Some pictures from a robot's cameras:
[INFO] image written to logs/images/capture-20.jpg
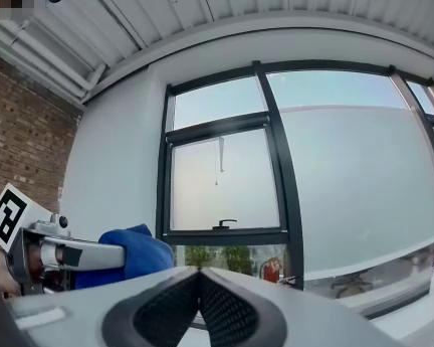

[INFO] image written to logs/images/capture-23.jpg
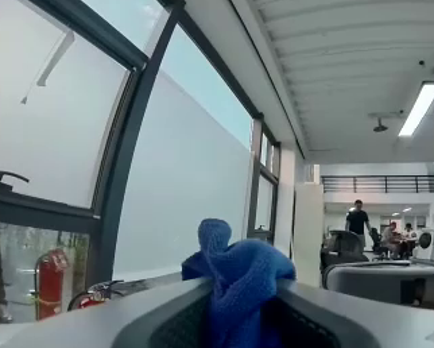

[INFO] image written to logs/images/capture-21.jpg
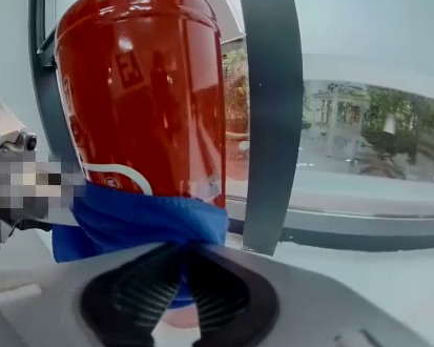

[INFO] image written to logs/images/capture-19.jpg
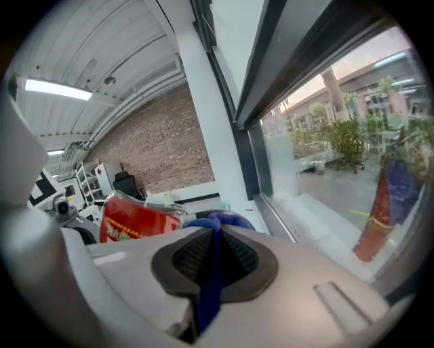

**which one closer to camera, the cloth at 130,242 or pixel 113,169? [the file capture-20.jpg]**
the cloth at 130,242

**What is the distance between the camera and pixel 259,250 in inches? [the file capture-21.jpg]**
13.9 in

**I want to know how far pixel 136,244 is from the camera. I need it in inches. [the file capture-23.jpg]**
41.9 in

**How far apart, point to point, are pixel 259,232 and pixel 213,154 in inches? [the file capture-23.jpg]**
52.9 in

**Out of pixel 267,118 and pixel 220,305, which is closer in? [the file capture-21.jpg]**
pixel 220,305

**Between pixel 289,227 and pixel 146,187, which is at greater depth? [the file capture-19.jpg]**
pixel 146,187

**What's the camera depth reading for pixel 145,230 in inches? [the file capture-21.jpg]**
3.9 in

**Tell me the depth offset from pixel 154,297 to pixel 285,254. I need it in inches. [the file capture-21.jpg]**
10.6 in

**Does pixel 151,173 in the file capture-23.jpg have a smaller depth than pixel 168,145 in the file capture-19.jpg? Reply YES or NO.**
YES

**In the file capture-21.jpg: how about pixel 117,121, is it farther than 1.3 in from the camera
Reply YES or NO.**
YES

